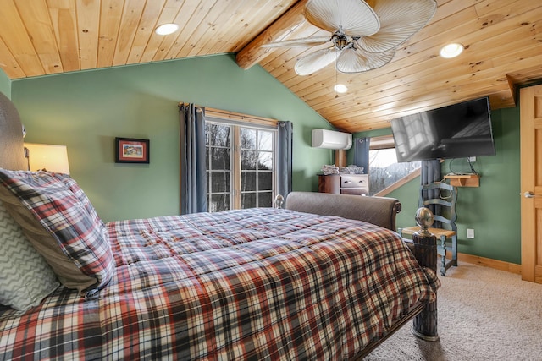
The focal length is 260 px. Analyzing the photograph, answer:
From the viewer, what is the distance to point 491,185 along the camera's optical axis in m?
3.33

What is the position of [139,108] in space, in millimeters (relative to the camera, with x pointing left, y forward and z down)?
(1537, 3016, -840)

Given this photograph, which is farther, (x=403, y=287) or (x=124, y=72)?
(x=124, y=72)

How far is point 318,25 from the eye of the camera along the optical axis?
5.80ft

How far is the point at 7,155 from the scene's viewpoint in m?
1.61

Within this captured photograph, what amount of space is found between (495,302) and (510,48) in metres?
2.41

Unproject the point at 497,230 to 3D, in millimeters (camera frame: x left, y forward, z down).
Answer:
(-2892, 3297, 638)

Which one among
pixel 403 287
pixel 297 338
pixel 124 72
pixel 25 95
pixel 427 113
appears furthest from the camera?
pixel 427 113

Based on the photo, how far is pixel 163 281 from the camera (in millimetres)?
889

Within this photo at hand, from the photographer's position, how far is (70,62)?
239 centimetres

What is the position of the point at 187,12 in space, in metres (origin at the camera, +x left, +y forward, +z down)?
(0.70, 2.17, -1.41)

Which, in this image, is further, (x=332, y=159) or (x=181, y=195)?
(x=332, y=159)

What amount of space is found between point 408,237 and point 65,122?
4.90m

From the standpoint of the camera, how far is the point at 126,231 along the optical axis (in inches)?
63.7

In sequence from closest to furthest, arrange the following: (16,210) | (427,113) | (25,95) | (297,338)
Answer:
1. (16,210)
2. (297,338)
3. (25,95)
4. (427,113)

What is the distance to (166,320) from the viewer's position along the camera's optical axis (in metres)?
0.77

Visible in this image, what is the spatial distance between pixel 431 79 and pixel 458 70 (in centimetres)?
29

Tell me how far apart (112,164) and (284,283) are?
2.63 m

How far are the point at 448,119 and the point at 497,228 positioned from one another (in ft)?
5.02

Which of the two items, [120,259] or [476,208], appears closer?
[120,259]

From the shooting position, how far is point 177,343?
0.77 m

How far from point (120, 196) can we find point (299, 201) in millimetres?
1997

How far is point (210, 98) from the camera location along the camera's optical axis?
11.6 ft
